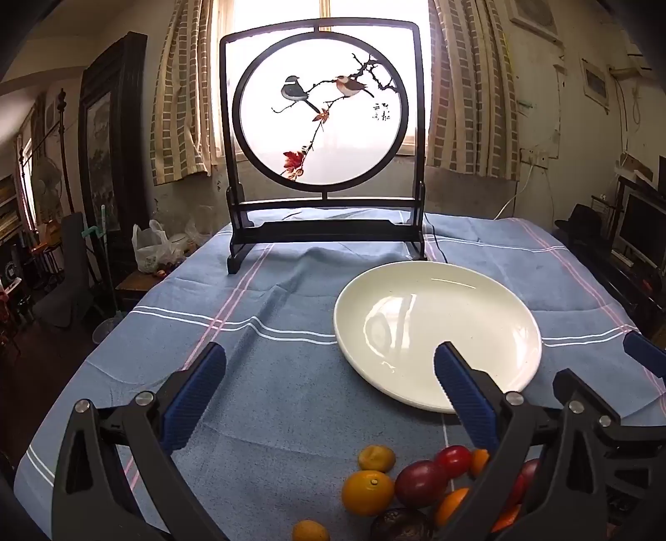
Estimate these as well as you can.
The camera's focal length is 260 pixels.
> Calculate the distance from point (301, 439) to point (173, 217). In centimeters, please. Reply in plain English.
Point (301, 439) and point (173, 217) sit about 148.1 cm from each other.
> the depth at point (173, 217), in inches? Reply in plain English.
From the lens, point (173, 217) is about 50.0 in away.
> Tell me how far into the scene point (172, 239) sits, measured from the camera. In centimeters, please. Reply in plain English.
The distance between the lens and point (172, 239) is 117.0 cm.
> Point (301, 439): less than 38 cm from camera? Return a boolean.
true
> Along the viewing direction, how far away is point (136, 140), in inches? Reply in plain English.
The range from the camera to point (136, 140) is 39.2 in.
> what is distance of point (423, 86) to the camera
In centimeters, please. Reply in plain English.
Measured from the camera, point (423, 86) is 32.3 cm away.
